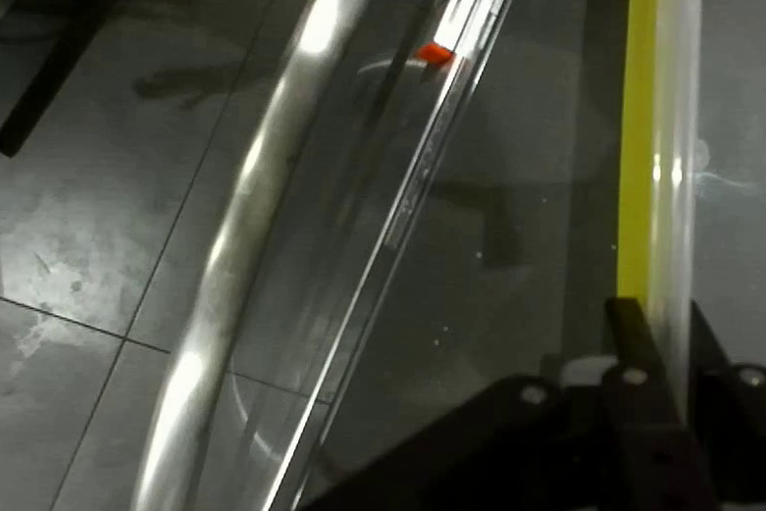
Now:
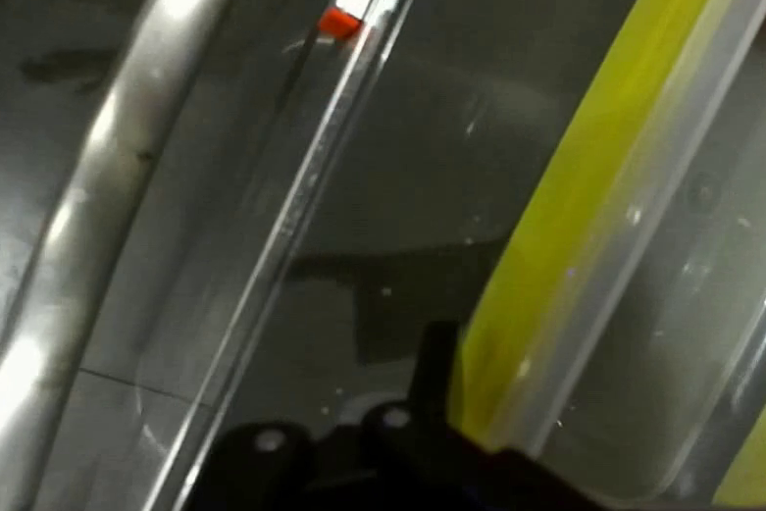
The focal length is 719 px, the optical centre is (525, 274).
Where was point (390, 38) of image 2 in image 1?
[479, 69]
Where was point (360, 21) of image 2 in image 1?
[452, 52]
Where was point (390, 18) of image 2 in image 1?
[479, 53]
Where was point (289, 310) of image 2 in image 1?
[408, 272]
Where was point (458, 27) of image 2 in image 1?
[531, 59]
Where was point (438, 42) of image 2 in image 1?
[516, 71]
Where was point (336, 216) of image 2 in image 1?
[442, 202]
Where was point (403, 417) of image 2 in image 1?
on the gripper
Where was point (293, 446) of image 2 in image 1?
on the gripper
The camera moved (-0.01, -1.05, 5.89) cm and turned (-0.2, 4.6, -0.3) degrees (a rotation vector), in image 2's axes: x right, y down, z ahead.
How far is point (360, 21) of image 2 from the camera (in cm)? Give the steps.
In image 1: (452, 52)
Lens distortion: small
With the camera's turn undone = (452, 52) rotated by (0.2, -4.6, 0.3) degrees = (394, 46)
Parallax in x = 394 - 360 = 34 px
Pixels from centre = 394 - 525 = -131 px
Depth = (focal length × move right - pixels from centre × move ahead) / parallax = (719 × (-0.01) - (-131) × 5.89) / 34 = (-7.19 - (-771.59)) / 34 = 764.4 / 34 = 22.5 cm
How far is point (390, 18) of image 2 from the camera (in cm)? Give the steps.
In image 1: (479, 53)
Lens distortion: small
With the camera's turn undone = (479, 53) rotated by (0.2, -4.6, 0.3) degrees = (422, 48)
Parallax in x = 422 - 390 = 32 px
Pixels from centre = 422 - 525 = -103 px
Depth = (focal length × move right - pixels from centre × move ahead) / parallax = (719 × (-0.01) - (-103) × 5.89) / 32 = (-7.19 - (-606.67)) / 32 = 599.48 / 32 = 18.7 cm
